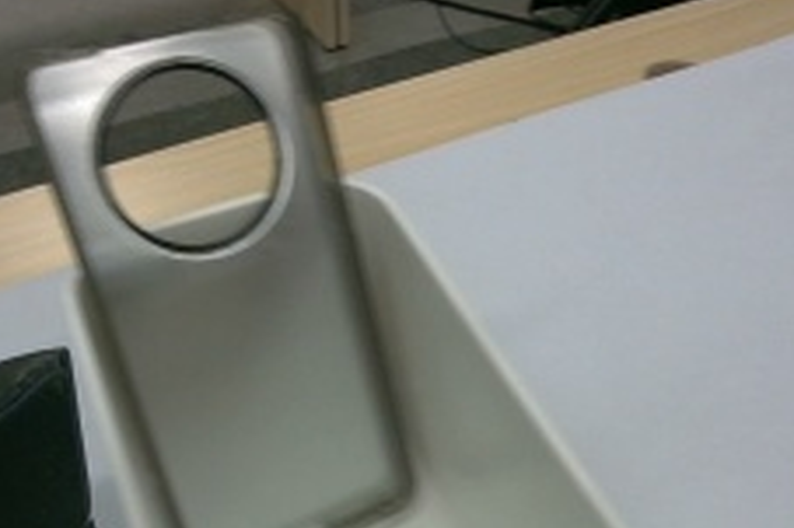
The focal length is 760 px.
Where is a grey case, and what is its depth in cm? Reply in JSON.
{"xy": [225, 354], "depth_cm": 22.7}
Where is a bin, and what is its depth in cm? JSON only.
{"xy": [491, 424], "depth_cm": 20.4}
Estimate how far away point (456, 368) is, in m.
0.214
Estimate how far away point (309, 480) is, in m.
0.246
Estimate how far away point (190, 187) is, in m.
0.426
